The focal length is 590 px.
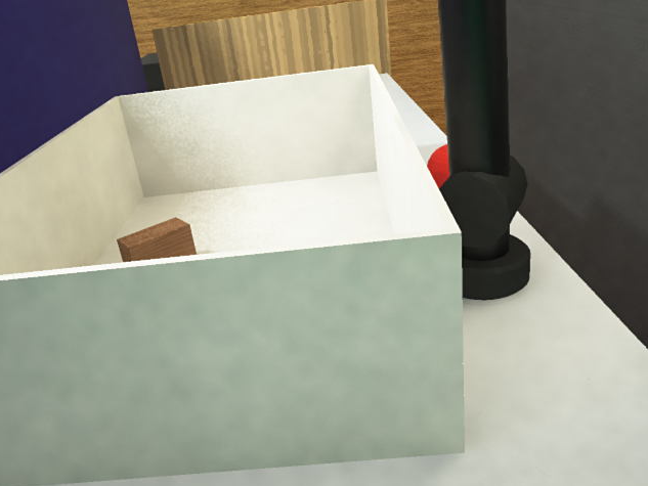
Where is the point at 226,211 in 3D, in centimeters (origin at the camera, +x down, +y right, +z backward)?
(-4.7, -14.4, -86.4)

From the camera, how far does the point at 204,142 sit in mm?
922

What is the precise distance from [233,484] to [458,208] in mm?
311

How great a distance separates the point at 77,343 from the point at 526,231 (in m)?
0.52

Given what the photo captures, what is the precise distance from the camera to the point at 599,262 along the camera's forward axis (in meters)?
1.25

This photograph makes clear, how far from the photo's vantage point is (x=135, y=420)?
15.72 inches

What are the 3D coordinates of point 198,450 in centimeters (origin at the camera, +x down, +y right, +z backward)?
(14.6, -8.8, -41.2)

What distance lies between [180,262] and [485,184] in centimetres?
30.2

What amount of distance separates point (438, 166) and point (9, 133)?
637 millimetres

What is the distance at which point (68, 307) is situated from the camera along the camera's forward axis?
36.0 centimetres

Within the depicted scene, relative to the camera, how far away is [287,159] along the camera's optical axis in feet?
3.07

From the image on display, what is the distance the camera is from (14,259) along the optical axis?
57.0 centimetres

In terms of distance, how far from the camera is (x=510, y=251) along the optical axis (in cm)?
59.3

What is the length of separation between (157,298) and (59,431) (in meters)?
0.13

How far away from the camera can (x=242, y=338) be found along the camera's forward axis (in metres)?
0.37

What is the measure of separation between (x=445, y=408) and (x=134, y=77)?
143.8 cm

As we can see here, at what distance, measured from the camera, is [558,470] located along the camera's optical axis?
0.39 meters

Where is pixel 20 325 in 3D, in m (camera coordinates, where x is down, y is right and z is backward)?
(0.052, -0.191, -0.365)
